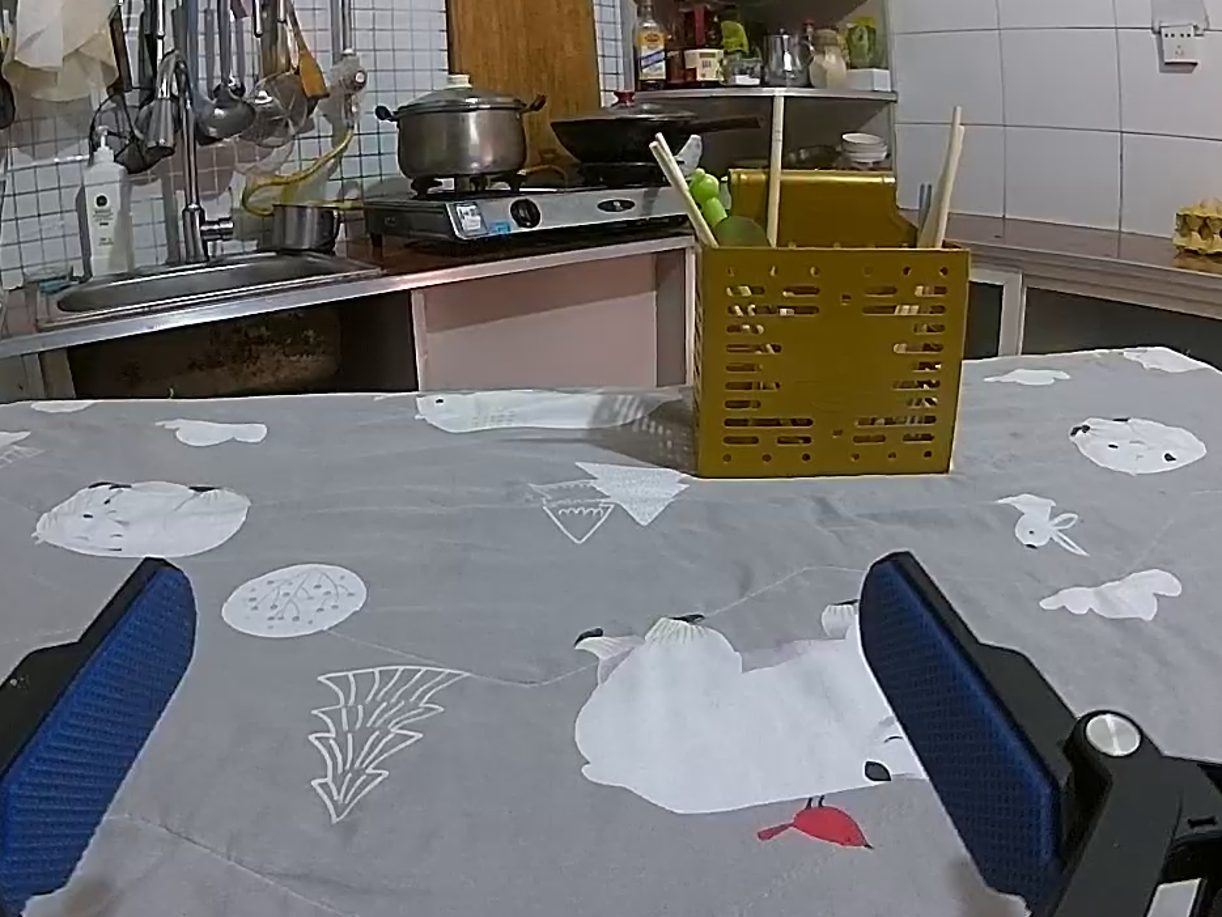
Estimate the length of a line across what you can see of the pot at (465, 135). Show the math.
Actual size: about 24.0 cm
Opposite edges: (397, 138), (525, 120)
Apparent size = sqrt((525 - 397)^2 + (138 - 120)^2) = 129 px
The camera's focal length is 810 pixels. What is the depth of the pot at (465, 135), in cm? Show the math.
Depth = focal length * actual size / apparent size = 810 * 24.0 / 129 = 150.7 cm
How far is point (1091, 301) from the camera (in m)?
1.171
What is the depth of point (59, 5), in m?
1.168
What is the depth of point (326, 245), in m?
1.540
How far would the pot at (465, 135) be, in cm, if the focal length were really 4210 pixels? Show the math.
Depth = focal length * actual size / apparent size = 4210 * 24.0 / 129 = 783.3 cm
